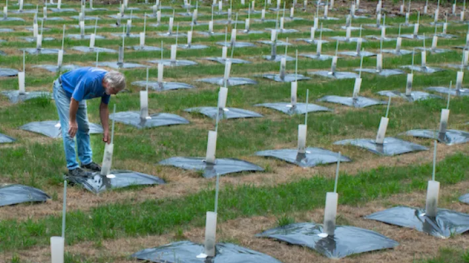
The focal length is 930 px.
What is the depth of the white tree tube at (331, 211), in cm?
720.7
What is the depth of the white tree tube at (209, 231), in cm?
660.2
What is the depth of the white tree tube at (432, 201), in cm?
777.3
